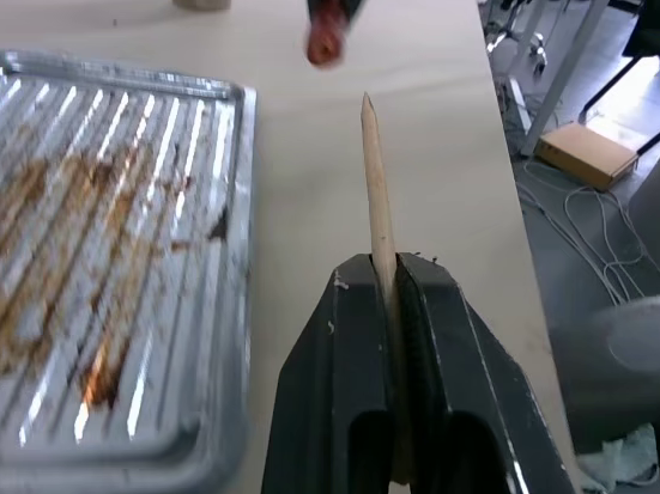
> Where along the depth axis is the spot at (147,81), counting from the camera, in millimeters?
approx. 266 millimeters
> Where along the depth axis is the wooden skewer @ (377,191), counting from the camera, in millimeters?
approx. 122 millimeters
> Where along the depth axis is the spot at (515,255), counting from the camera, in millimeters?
approx. 213 millimeters
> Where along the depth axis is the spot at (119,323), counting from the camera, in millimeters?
approx. 152 millimeters
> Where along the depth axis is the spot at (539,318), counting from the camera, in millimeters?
approx. 188 millimeters
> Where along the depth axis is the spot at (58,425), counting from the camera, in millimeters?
approx. 124 millimeters
